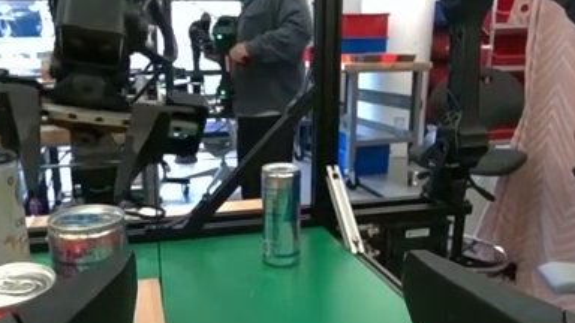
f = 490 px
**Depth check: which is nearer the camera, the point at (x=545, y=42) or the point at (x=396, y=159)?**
The point at (x=545, y=42).

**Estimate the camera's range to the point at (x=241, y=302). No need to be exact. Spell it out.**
Two feet.

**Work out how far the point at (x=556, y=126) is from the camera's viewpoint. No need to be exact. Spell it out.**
Eight feet.

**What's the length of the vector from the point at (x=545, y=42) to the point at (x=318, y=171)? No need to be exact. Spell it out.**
Seven feet.

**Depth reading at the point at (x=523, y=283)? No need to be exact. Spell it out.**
Nine feet.

